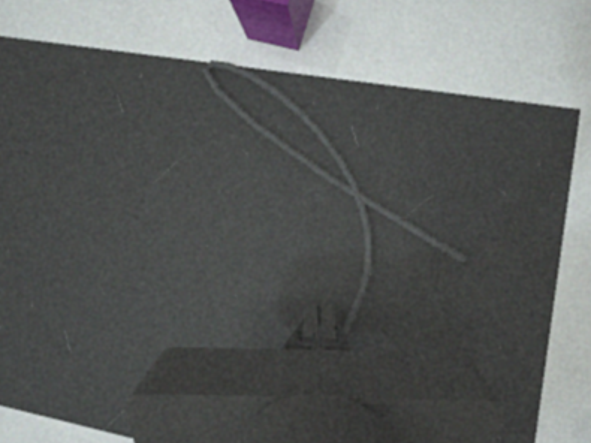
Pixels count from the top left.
The range offset of the spot at pixel [6, 48] beyond the spot at pixel [322, 87] is 0.05 meters.
Along the camera's viewing axis, the spot at pixel [246, 213] is 0.20 meters out.
Measured from the camera, the closer of the spot at pixel [516, 102] and the spot at pixel [81, 283] is the spot at pixel [516, 102].
The estimated distance from the spot at pixel [6, 48] to the spot at pixel [232, 156] is 0.19 meters.
From where the picture was taken, the spot at pixel [472, 26] is about 0.19 meters away.
The range from the camera to the spot at pixel [232, 156] is 0.21 meters.
